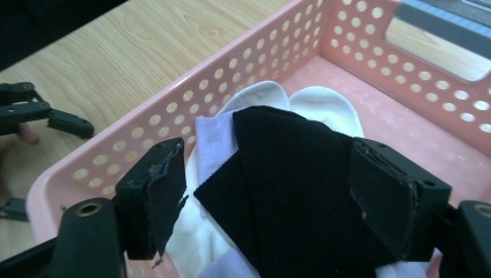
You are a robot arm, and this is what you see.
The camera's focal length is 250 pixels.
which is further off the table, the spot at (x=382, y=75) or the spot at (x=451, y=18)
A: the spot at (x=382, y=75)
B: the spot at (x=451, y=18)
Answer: B: the spot at (x=451, y=18)
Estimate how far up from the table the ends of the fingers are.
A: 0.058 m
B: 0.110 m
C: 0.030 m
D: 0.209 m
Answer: B: 0.110 m
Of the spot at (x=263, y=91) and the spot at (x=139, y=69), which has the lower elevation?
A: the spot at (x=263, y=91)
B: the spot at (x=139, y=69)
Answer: B: the spot at (x=139, y=69)
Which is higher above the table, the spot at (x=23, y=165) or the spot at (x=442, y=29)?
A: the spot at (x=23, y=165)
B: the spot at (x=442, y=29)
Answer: B: the spot at (x=442, y=29)
